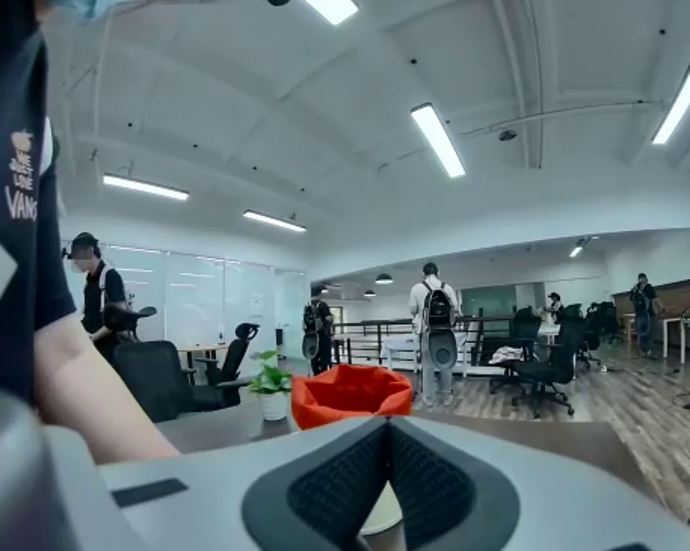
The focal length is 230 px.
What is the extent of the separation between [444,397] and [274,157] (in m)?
4.426

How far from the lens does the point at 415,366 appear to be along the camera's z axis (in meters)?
3.577

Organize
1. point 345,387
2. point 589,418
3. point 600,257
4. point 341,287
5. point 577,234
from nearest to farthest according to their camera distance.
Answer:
point 345,387 < point 589,418 < point 577,234 < point 600,257 < point 341,287

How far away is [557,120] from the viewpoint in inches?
72.55

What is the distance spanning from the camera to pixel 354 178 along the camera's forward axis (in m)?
4.272

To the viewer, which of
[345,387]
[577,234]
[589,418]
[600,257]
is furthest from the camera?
[600,257]

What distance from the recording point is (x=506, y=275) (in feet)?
14.682

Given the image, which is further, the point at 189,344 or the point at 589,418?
the point at 189,344

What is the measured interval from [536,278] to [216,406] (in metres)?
5.920

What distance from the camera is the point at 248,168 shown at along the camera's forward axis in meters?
3.983

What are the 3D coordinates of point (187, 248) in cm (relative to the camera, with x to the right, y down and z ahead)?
(-303.1, -57.8, 416.1)

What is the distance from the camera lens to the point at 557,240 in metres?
2.569

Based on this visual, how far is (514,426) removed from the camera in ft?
1.391

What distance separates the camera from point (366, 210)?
16.730 ft

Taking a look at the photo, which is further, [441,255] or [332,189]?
[332,189]

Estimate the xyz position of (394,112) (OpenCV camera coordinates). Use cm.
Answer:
(56.6, -219.7, 271.7)

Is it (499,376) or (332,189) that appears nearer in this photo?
(499,376)

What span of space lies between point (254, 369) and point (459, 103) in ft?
18.479

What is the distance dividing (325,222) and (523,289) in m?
5.143

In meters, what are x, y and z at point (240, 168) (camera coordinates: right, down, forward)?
(-1.868, -1.893, 3.879)

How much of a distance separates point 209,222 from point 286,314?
8.900 feet

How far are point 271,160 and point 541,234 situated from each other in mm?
4538

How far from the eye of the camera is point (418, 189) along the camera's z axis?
167.16 inches
